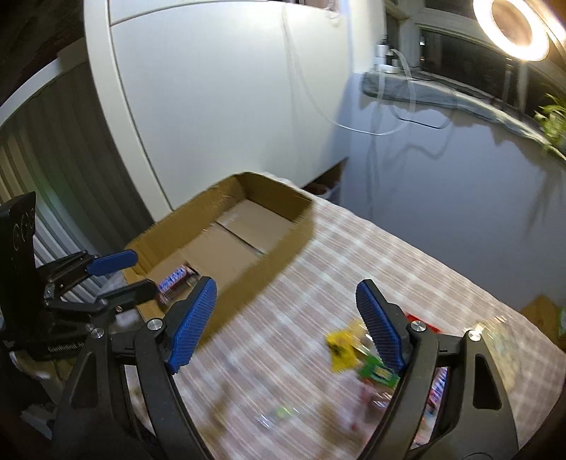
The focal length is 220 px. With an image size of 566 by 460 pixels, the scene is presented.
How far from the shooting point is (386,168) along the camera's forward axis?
0.678m

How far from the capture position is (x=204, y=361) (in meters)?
0.203

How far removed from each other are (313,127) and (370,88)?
0.232 m

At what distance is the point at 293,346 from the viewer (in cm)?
21.6

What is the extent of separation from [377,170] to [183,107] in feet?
2.112

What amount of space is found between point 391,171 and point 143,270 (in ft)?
2.448

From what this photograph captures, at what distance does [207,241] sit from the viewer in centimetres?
34.2

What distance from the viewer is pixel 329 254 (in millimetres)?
304

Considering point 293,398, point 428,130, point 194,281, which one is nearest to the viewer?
point 293,398

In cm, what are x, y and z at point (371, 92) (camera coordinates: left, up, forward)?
(-26.5, 39.8, 53.5)

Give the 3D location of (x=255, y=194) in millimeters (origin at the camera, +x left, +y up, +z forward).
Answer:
(52, 53, 388)

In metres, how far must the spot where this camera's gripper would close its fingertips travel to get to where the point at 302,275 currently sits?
0.159

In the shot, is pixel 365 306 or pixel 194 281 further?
pixel 194 281

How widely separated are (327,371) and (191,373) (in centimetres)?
15.4

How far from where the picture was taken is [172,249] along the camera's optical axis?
323mm

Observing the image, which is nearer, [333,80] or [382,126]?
[333,80]

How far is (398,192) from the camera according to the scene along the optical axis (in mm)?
689

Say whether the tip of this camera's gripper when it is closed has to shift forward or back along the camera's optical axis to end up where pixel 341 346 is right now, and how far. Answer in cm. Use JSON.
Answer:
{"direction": "forward", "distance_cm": 7.0}

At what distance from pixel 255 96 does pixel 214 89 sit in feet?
0.319

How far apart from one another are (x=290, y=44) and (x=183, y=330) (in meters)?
0.538

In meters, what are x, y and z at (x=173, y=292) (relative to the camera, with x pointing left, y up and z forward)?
(0.149, -0.092, 0.256)

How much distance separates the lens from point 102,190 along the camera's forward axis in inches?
13.55

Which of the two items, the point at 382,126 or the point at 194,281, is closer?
the point at 194,281

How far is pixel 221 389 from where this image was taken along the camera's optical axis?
0.587ft

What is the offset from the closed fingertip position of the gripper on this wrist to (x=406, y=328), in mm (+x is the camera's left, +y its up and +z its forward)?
(-48, -6, -59)

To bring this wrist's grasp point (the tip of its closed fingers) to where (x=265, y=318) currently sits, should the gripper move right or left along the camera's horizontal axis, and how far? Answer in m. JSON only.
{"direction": "left", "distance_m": 0.024}

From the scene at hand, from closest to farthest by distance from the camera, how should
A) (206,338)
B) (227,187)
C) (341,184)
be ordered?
(206,338)
(227,187)
(341,184)
